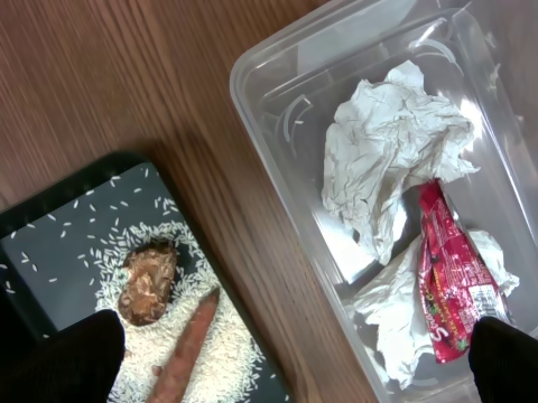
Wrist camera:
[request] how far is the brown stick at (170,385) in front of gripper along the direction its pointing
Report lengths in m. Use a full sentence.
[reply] Projected onto the approach axis, the distance from the fingertips to the brown stick at (170,385) comes to 0.123 m.
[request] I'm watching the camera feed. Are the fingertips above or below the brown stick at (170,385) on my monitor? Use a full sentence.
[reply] In the frame, the fingertips are above the brown stick at (170,385).
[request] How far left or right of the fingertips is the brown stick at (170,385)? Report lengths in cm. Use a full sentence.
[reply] The lateral move that lines the hand up with the brown stick at (170,385) is 10.1 cm to the left.
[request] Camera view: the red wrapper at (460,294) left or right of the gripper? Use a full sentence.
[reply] To bring the tool in line with the red wrapper at (460,294), nudge it right.
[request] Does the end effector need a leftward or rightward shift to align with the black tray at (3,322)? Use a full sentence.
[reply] To reach the black tray at (3,322), the hand has to go left.
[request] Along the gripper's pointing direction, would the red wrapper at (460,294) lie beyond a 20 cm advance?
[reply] No.
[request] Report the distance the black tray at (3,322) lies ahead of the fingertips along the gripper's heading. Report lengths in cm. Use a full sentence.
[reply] Ignoring sideways offset, the black tray at (3,322) is ahead of the fingertips along the gripper's axis by 15.1 cm.
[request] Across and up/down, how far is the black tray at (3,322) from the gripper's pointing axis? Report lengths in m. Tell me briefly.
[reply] Go 0.241 m to the left and 0.147 m down.
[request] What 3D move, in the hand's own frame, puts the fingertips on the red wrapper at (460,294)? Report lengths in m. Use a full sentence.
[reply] The gripper should go 0.122 m to the right, 0.110 m down and 0.144 m forward.
